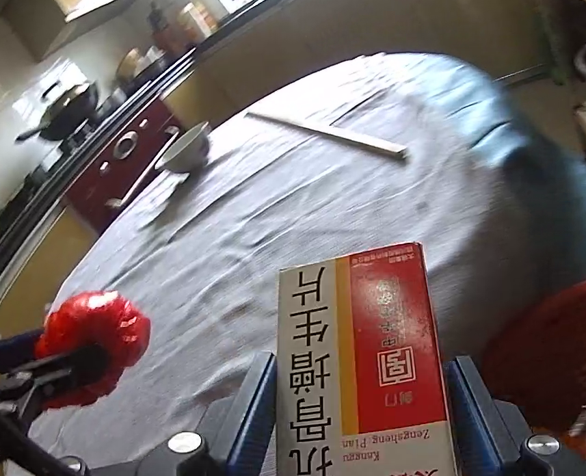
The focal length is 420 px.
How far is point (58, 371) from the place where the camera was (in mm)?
165

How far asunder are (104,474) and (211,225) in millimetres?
458

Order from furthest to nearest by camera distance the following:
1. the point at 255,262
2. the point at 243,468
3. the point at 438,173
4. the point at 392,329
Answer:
the point at 255,262 → the point at 438,173 → the point at 392,329 → the point at 243,468

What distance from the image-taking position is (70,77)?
1.720 metres

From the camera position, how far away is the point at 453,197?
0.268 meters

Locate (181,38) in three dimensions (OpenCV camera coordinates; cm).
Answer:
(-63.3, -106.5, 203.7)

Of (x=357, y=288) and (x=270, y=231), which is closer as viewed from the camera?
(x=357, y=288)

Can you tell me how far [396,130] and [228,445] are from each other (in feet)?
1.243

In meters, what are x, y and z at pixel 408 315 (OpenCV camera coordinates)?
(0.031, 0.021, 0.108)

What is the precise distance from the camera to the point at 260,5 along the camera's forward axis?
4.817ft

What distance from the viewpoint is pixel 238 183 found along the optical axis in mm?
559

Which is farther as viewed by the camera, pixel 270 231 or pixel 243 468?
pixel 270 231

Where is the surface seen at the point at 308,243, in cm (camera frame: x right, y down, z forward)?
(1.3, 0.5, 36.1)

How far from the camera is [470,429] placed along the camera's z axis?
0.274ft

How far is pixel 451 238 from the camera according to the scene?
24.6 cm

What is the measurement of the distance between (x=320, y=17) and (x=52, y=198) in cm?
113.1

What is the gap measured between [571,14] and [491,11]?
0.524 meters

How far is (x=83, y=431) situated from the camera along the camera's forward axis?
379 millimetres

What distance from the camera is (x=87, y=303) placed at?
19.3 centimetres

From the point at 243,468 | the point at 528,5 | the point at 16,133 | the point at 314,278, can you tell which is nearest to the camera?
the point at 243,468

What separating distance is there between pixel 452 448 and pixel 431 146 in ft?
0.953

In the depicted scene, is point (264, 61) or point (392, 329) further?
point (264, 61)

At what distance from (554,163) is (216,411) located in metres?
0.466
